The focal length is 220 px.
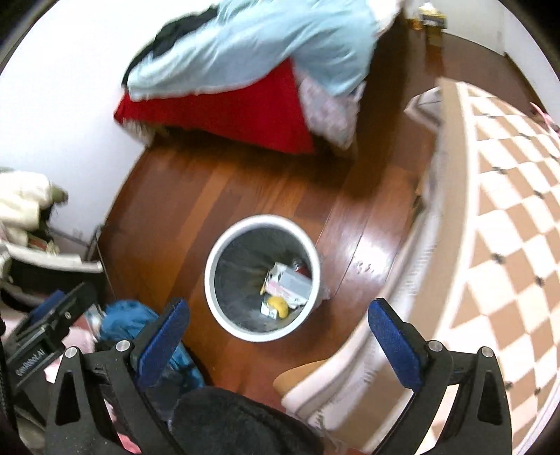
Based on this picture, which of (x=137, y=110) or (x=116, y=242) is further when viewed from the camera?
(x=116, y=242)

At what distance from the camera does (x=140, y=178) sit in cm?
137.7

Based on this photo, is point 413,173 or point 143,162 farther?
point 143,162

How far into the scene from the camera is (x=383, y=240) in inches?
24.65

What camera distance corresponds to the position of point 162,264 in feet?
3.161

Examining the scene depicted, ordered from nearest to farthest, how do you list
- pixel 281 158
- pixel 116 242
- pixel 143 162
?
pixel 281 158 → pixel 116 242 → pixel 143 162

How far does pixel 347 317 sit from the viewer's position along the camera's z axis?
1.959 ft

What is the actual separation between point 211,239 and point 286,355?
1.797 feet

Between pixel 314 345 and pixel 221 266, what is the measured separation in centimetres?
37.2

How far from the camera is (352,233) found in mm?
674

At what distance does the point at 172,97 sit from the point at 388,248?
1.047 m

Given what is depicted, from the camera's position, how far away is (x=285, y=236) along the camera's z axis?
1.566 feet

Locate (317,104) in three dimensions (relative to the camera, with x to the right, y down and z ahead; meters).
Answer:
(0.100, -0.343, 0.474)

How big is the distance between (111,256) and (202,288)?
3.227ft

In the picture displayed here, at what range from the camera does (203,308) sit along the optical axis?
31.24 inches

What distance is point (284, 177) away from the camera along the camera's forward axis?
85.0cm

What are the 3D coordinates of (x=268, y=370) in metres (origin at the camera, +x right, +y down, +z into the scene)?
(-0.036, 0.438, 0.623)

